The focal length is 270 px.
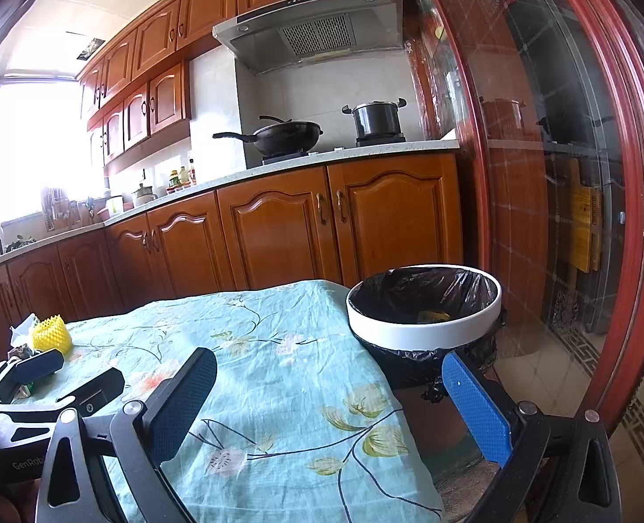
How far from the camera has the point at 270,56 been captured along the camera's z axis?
120.2 centimetres

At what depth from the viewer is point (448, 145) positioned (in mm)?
767

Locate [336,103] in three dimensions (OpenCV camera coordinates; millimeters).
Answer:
(75, -885, 1336)

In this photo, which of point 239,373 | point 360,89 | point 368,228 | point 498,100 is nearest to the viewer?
point 239,373

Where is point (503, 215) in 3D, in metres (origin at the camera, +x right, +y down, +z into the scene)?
(0.486, -0.128, 0.605)

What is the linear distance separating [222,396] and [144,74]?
1871 millimetres

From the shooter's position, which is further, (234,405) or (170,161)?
(170,161)

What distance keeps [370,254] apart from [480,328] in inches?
28.52

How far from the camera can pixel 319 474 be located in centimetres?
13.3

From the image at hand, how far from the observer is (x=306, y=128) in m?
1.102

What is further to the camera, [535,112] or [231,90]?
[231,90]

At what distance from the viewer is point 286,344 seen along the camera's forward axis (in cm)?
31.1

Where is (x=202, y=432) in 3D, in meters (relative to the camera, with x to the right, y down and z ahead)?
(-0.098, 0.138, 0.174)

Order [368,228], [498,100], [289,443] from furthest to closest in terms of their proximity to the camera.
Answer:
[368,228], [498,100], [289,443]

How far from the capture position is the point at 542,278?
1.391 feet

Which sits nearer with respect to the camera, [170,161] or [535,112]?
[535,112]

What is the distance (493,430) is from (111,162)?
2299 mm

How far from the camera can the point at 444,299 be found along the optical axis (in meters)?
0.386

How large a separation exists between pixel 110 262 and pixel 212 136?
993 millimetres

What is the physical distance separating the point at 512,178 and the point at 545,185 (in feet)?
0.513

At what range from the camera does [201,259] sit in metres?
1.113

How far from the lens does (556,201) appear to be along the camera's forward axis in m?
0.346

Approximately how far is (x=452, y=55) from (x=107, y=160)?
218.8cm
